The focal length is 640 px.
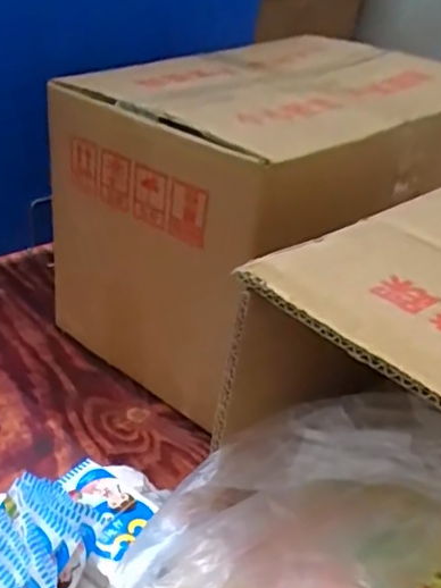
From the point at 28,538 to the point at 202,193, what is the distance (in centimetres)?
28.1

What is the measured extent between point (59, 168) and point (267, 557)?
0.403m

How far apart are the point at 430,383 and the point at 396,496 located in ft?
0.575

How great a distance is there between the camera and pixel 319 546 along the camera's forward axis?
39.6 cm

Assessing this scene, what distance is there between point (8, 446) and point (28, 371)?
0.109 m

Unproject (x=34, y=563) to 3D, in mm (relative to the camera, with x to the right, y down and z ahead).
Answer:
(-119, 173, 386)

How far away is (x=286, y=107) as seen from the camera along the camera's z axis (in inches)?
23.04

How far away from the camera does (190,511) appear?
1.344 ft

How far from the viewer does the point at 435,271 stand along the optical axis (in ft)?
1.231

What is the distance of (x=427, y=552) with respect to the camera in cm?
39.7

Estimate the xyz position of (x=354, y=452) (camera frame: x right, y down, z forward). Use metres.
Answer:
(0.083, 0.101, 0.412)

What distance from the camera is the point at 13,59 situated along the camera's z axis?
54.7cm

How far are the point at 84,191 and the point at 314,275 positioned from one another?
315mm

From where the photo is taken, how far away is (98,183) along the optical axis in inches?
22.77

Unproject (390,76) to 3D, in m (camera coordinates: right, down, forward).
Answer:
(0.169, -0.219, 0.721)

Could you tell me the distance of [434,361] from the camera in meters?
0.300

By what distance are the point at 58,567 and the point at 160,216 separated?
0.284 metres

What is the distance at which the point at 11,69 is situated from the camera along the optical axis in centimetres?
56.6
